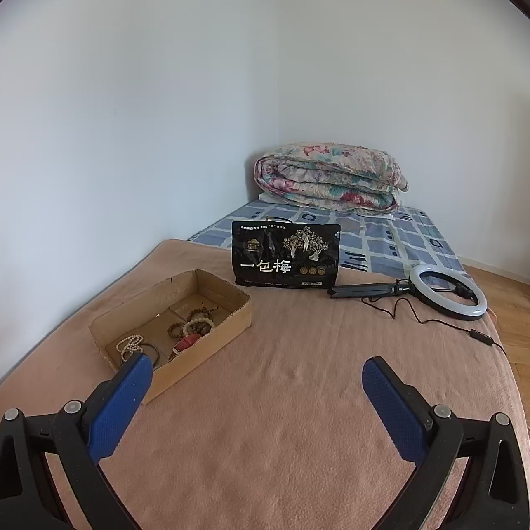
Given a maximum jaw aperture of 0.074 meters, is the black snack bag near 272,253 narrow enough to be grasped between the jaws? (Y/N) N.
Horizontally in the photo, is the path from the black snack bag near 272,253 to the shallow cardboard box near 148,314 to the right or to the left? Left.
